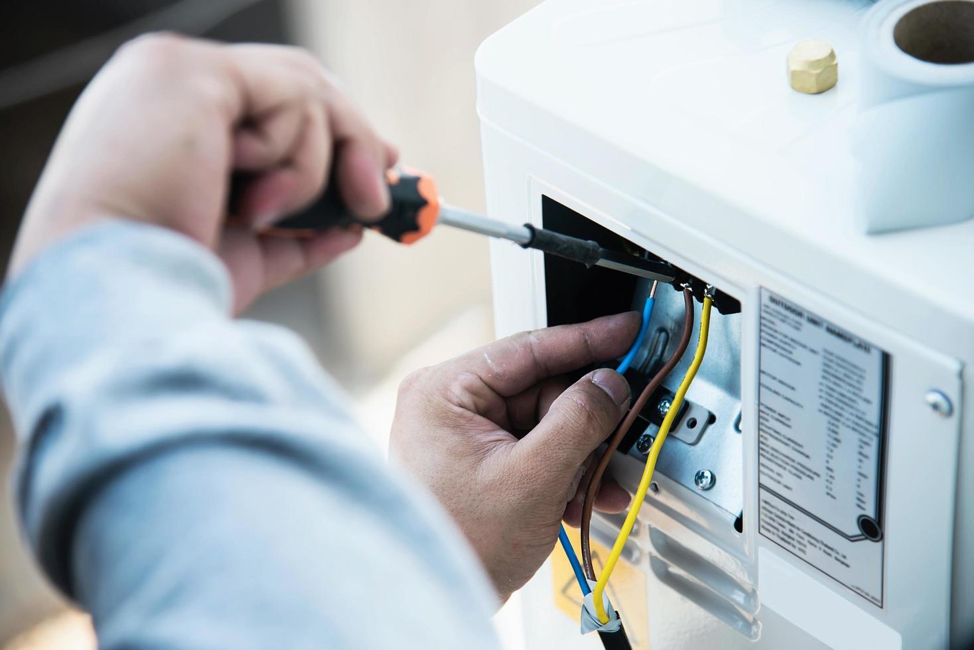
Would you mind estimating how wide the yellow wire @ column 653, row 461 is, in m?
0.004 m wide.

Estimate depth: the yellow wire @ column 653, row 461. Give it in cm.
I'd say 70.5 cm.

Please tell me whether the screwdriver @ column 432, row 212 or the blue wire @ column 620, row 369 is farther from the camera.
The blue wire is farther.

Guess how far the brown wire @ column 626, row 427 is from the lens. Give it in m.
It's roughly 0.715 m from the lens.

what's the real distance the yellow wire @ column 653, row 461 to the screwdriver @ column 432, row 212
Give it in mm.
Just about 177 mm.

